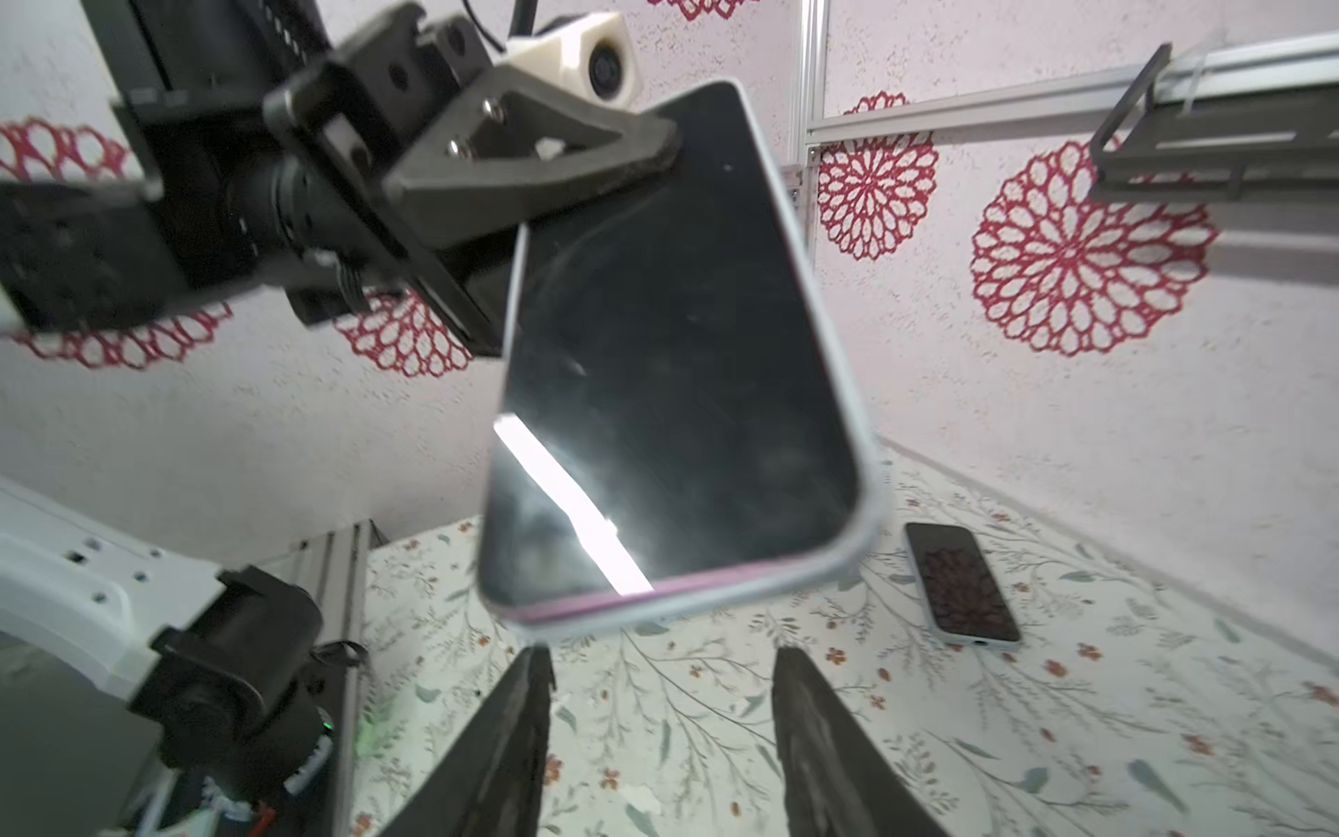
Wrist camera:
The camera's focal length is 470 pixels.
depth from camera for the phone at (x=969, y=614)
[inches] 16.8 in
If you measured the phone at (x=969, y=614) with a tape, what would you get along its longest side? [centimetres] 13.9 cm
